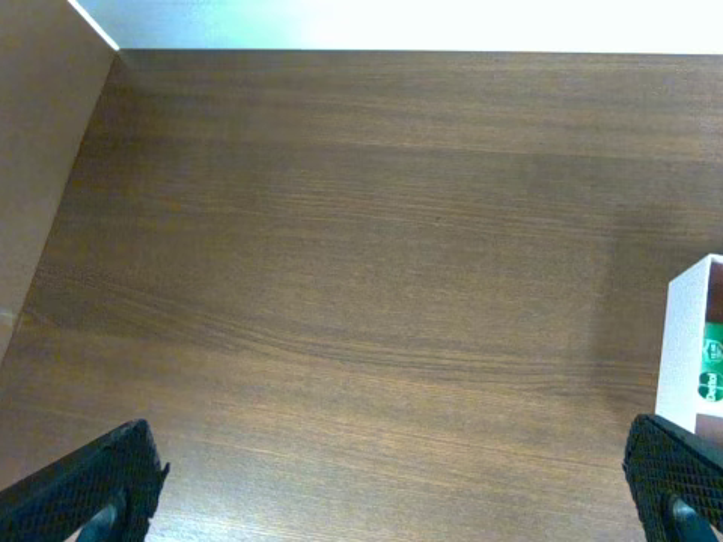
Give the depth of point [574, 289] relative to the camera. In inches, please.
19.9
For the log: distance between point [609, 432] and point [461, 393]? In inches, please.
5.8
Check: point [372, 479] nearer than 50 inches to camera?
Yep.
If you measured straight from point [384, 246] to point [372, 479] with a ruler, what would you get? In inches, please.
9.9
